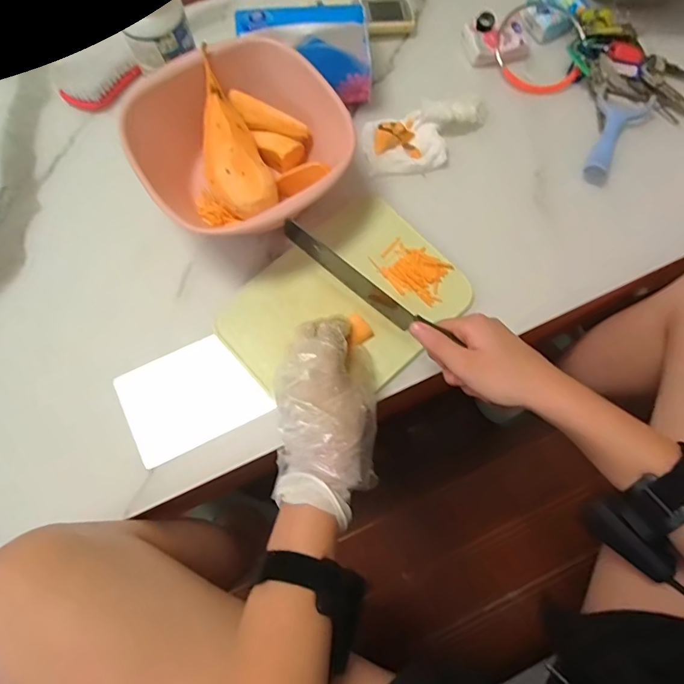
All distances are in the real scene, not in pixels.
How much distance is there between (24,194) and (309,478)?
492 mm

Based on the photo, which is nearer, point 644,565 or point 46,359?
point 644,565

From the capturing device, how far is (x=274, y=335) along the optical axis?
0.489 m

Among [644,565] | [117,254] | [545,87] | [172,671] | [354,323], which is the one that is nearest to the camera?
[172,671]

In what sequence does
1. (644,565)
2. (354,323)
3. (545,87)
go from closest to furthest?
1. (644,565)
2. (354,323)
3. (545,87)

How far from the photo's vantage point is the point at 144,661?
0.990 ft

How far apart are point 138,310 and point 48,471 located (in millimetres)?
189

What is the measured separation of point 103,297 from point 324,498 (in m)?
0.359

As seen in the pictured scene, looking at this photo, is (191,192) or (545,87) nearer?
(191,192)

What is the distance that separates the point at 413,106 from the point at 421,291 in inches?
9.55

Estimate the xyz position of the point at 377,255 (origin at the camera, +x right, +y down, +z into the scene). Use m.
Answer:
(0.040, -0.099, 0.523)

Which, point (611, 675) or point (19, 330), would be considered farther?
point (19, 330)

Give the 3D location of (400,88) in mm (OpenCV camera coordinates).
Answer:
(75, -327, 588)

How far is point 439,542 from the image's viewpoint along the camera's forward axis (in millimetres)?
773

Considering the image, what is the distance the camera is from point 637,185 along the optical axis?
0.557 metres

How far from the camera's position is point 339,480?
1.141ft

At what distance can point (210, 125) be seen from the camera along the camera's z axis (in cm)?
49.6

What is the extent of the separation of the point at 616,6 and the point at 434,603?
0.914 meters

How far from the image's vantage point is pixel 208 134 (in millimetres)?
495

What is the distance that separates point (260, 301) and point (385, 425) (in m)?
0.402

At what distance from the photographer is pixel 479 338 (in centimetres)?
38.5

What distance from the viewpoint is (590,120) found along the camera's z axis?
0.582 m

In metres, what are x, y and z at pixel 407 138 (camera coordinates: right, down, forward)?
(0.081, -0.250, 0.563)
